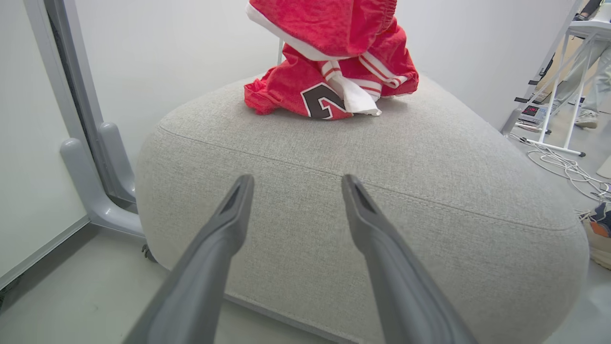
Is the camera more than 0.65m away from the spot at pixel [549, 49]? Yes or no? yes
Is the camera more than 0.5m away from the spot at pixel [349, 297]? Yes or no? no
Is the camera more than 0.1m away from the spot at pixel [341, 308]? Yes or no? yes
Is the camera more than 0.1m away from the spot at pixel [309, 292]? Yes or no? yes
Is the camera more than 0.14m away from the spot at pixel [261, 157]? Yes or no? yes
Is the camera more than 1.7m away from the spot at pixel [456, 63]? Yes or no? no
